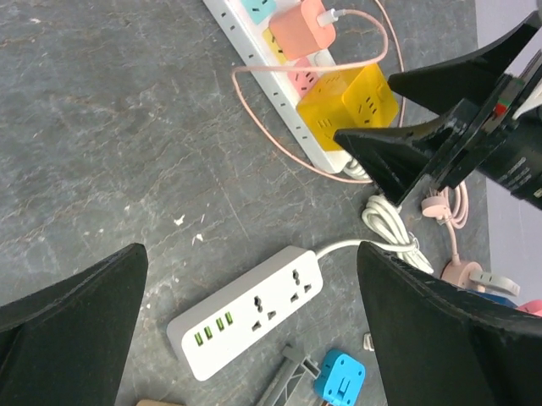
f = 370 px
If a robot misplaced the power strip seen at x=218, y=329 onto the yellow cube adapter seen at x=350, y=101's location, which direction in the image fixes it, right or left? left
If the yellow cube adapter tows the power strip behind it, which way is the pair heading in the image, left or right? right
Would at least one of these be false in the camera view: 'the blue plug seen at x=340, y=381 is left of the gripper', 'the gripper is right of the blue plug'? yes
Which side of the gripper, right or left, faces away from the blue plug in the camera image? left
